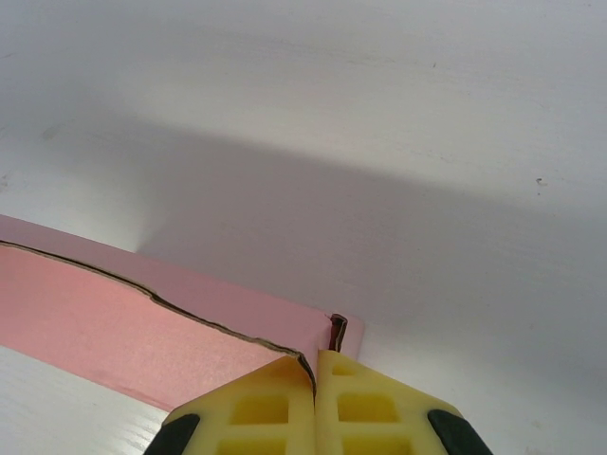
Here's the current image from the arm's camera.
### The spot at (x=195, y=194) is how far from the camera (centimeters)?
23.8 centimeters

### What's the distance to the spot at (x=432, y=411) from the camera position (centimeters)?
6.4 centimeters

### How distant is the spot at (x=47, y=53) from the spot at (x=432, y=411) (centimeters)?
37.4 centimeters

### Could you estimate how far the spot at (x=101, y=37) is from the camera (centimeters)?
29.2 centimeters

### Depth reading at the spot at (x=47, y=53) (centimeters)?
29.9 centimeters

### What's the depth to the spot at (x=186, y=249) (centimeters)?
22.9 centimeters

